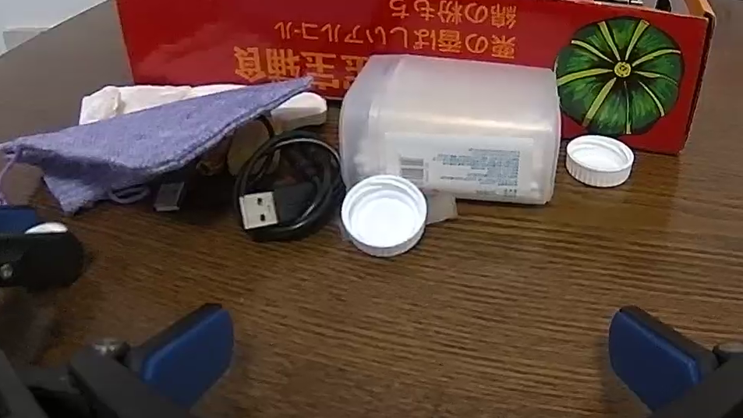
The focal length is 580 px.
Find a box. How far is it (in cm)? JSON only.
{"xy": [627, 65], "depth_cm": 24.2}
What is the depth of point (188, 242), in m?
0.212
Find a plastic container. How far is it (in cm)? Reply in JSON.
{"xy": [462, 129], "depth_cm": 21.3}
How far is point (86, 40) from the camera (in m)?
0.446
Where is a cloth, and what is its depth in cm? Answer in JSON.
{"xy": [86, 161], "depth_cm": 19.6}
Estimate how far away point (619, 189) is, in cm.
23.9
